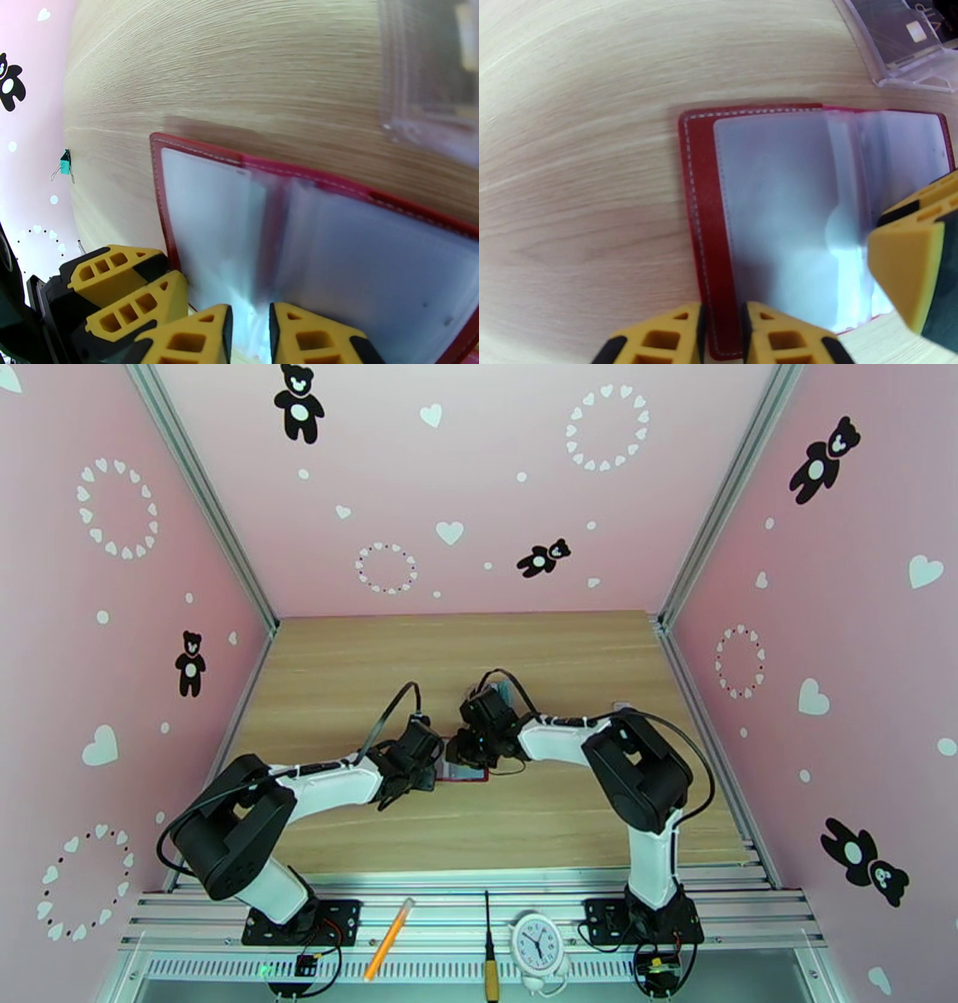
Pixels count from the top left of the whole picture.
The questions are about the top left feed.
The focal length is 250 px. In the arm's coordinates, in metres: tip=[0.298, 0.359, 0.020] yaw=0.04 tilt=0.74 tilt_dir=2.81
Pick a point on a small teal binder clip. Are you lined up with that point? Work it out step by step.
Small teal binder clip: at (64, 163)
Going straight down, the gripper lands at: (265, 304)
Gap right in the image ≈ -0.428 m
Gap up in the image ≈ 0.035 m
Image right, in the arm's axes = (cos(yaw), sin(yaw)) = (cos(0.04), sin(0.04)) = (0.999, 0.040)
Image up, in the arm's axes = (-sin(yaw), cos(yaw)) = (-0.040, 0.999)
Move = gap right × image right + gap up × image up = -0.428 × (0.999, 0.040) + 0.035 × (-0.040, 0.999) = (-0.429, 0.018) m
Target = tip + move = (0.298, 0.359) + (-0.429, 0.018) = (-0.131, 0.377) m
Length of the move = √((-0.429)² + 0.018²) = 0.429 m
Lined up (within 0.02 m)? 0.429 ≥ 0.02, so no
